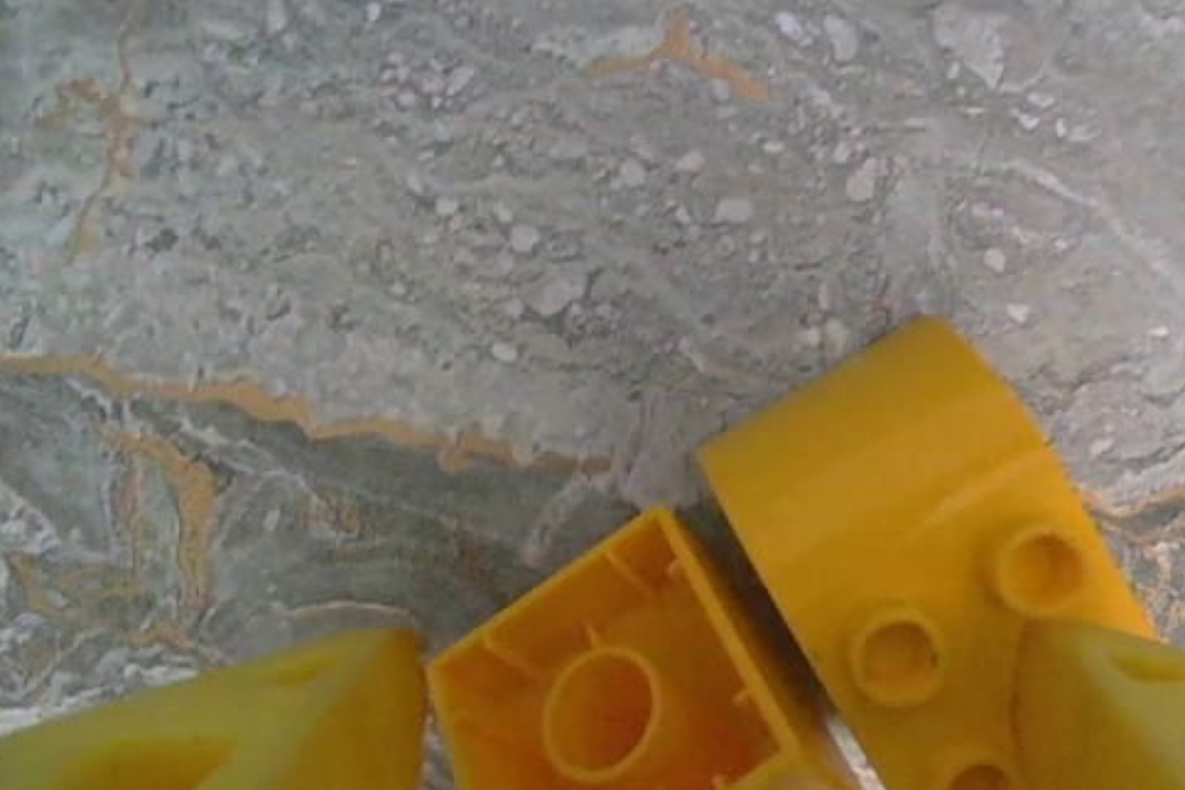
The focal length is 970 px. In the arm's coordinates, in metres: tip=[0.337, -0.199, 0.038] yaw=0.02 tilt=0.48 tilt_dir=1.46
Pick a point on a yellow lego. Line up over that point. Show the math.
Yellow lego: at (636, 754)
Going straight down, the gripper lands at: (713, 668)
Gap right in the picture ≈ -0.008 m
Gap up in the picture ≈ -0.007 m
Picture right, in the arm's axes = (cos(yaw), sin(yaw)) = (cos(0.02), sin(0.02)) = (1.000, 0.020)
Picture up, in the arm's axes = (-sin(yaw), cos(yaw)) = (-0.020, 1.000)
Move = gap right * picture right + gap up * picture up = -0.008 * (1.000, 0.020) + (-0.007) * (-0.020, 1.000) = (-0.008, -0.007) m
Target = tip + move = (0.337, -0.199) + (-0.008, -0.007) = (0.329, -0.206) m
Distance to move = sqrt((-0.008)^2 + (-0.007)^2) = 0.011 m
Lined up before moving (within 0.02 m)? 0.011 < 0.02, so yes
